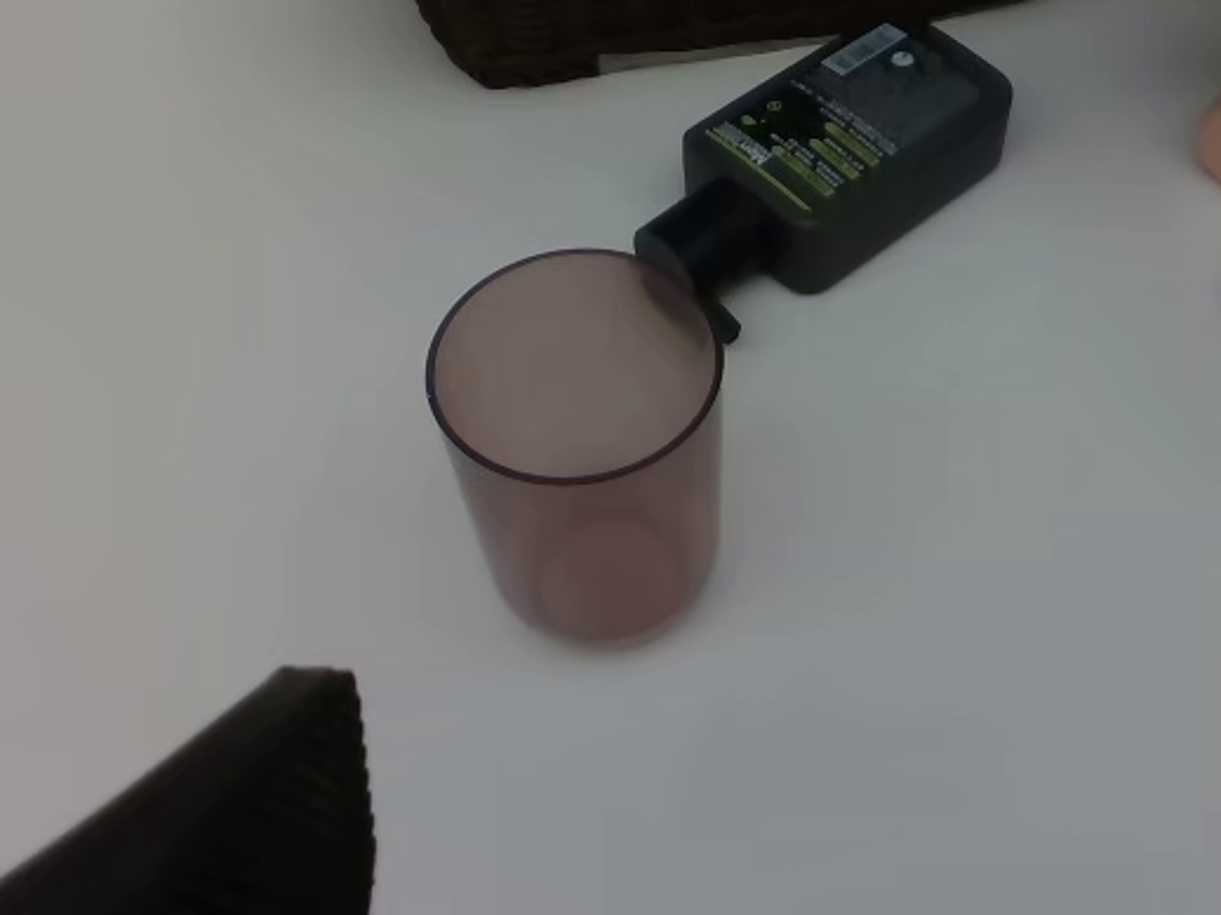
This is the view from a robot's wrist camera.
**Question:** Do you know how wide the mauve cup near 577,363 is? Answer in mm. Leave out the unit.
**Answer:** 64

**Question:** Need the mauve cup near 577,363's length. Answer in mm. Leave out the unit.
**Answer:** 105

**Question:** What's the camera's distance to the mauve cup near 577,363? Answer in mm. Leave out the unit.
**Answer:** 376

